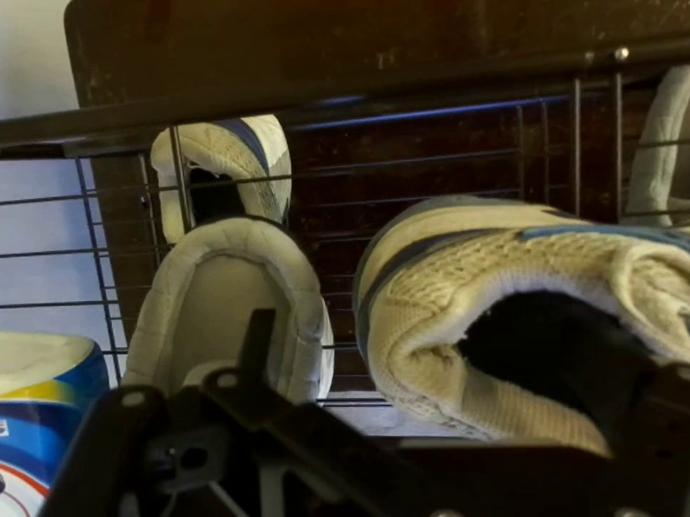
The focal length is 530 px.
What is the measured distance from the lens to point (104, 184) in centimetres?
61.3

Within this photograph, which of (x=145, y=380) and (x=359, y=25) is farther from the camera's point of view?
(x=359, y=25)

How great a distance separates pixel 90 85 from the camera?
23.46 inches

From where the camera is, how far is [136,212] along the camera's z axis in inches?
23.56

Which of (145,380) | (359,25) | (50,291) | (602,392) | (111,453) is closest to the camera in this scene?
(111,453)

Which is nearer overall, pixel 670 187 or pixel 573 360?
pixel 573 360

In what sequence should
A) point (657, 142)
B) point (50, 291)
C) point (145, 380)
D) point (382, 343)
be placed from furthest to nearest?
point (50, 291)
point (657, 142)
point (145, 380)
point (382, 343)

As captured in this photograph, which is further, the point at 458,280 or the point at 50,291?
the point at 50,291

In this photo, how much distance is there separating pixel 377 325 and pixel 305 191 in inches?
16.90

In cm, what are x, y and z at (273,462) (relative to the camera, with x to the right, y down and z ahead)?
(-1.3, 3.6, 9.3)

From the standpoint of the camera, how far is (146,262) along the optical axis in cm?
61.2

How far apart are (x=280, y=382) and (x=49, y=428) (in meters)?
0.113

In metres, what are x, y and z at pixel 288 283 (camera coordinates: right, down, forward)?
(-0.025, 0.011, 0.232)

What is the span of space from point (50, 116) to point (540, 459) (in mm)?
282

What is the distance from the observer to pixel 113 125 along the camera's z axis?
264mm

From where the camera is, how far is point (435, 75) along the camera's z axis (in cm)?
23.4

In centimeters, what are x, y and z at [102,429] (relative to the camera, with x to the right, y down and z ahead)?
(-4.5, 3.2, 9.5)

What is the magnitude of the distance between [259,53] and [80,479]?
0.540 metres

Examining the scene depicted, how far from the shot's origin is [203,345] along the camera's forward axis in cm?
24.9

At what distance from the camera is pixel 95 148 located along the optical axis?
44.4cm

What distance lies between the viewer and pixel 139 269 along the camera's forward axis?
2.034 ft

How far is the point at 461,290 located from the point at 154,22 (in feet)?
1.775

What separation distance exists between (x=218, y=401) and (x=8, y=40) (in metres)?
0.917
